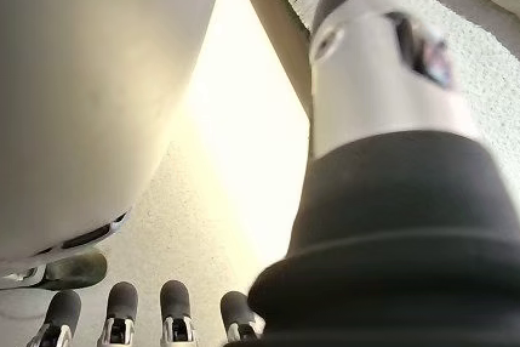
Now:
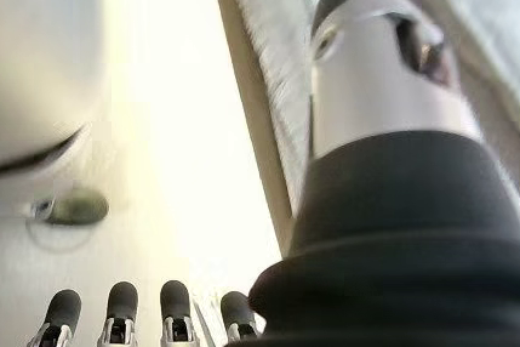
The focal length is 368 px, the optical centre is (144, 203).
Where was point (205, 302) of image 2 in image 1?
hidden
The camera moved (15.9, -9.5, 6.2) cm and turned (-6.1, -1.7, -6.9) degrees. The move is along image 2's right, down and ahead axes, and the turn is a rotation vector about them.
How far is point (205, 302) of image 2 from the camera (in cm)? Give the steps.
Same point in image 1: hidden, so can't triangulate
Estimated depth ~ 57.4 cm
